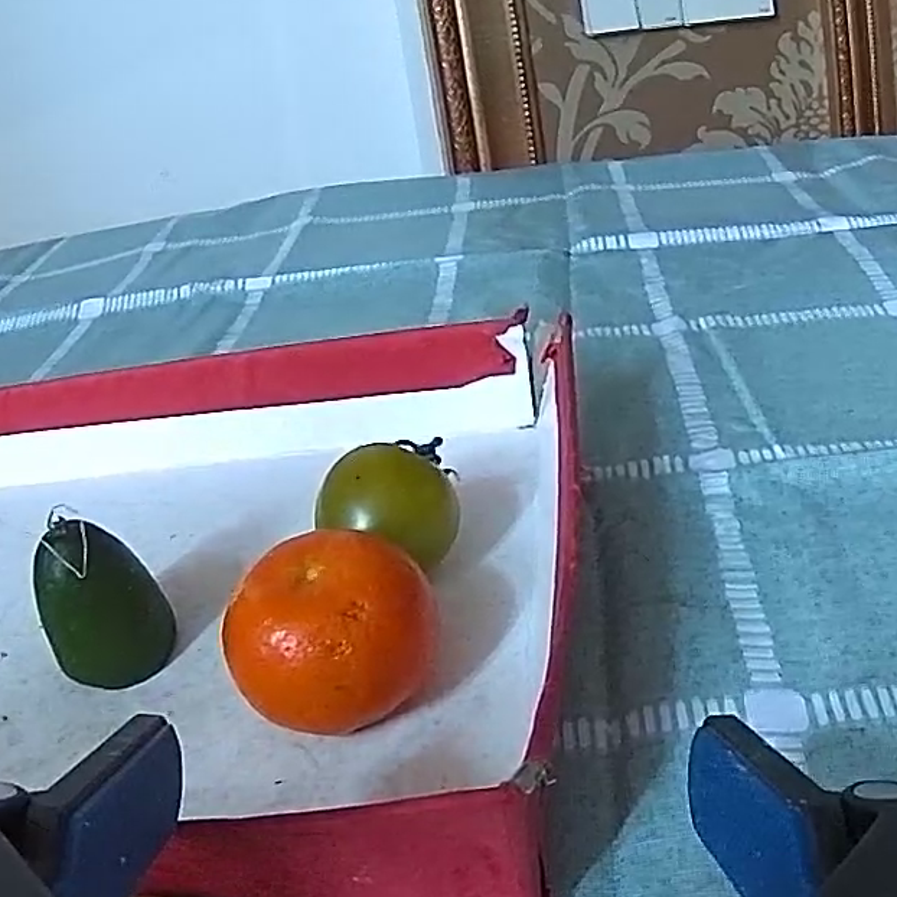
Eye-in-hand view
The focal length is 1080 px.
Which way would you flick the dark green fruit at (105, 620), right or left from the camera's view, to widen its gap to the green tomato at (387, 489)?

Left.

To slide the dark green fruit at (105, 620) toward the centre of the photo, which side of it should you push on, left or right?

Left.

